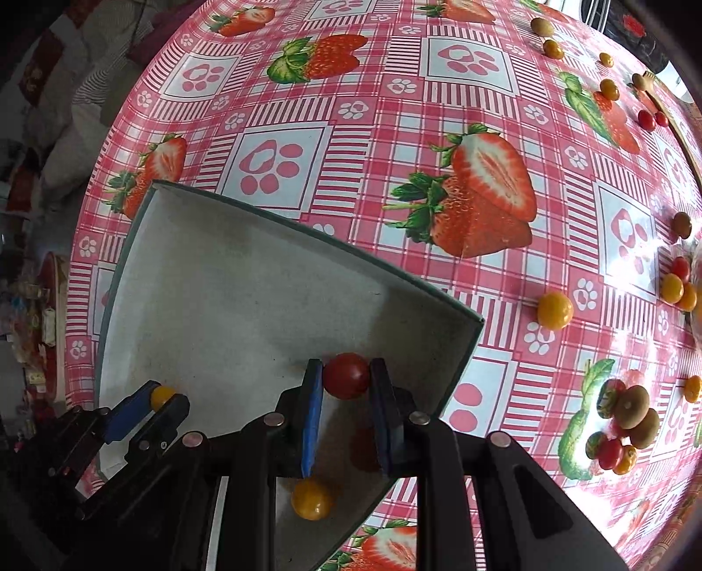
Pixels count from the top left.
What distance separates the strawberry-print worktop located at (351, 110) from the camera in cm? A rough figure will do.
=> I'd say 15 centimeters.
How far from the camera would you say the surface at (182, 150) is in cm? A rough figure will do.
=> 18 centimeters from the camera.
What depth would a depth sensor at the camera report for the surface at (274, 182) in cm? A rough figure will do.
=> Estimated at 16 centimeters.
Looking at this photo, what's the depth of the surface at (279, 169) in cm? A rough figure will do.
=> About 16 centimeters.
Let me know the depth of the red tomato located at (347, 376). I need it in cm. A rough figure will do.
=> That's 11 centimeters.
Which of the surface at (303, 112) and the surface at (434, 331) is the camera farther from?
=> That would be the surface at (303, 112).
